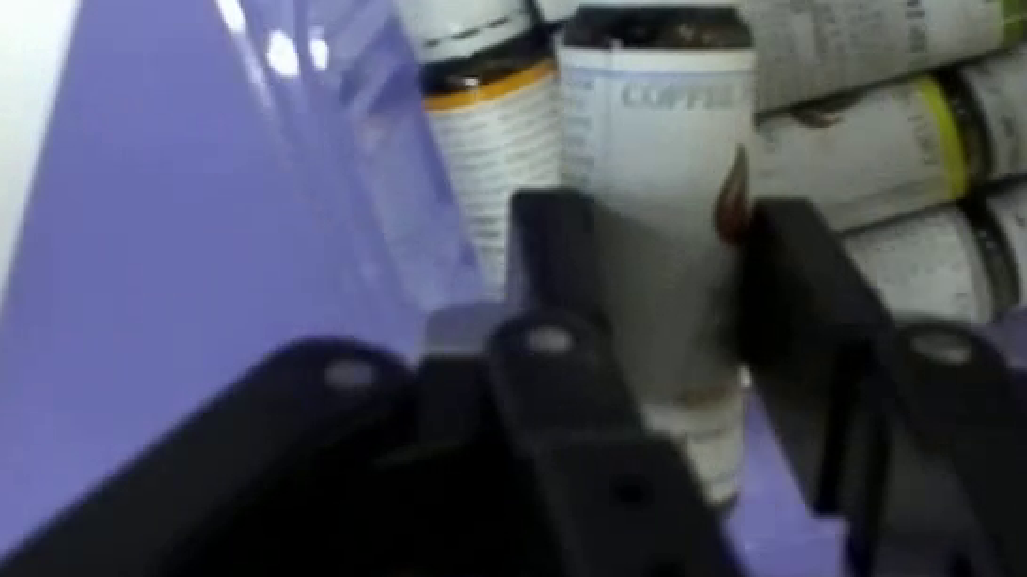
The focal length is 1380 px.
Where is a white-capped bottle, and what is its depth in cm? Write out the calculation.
Location: (894, 149)
Edge pixels: (896, 84), (929, 207)
Apparent size = sqrt((929 - 896)^2 + (207 - 84)^2) = 127 px
Physical size ≈ 2.2 cm
Depth = focal length * physical size / apparent size = 1380 * 2.2 / 127 = 23.9 cm
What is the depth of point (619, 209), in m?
0.17
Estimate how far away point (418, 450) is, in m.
0.12
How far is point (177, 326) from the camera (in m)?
0.27
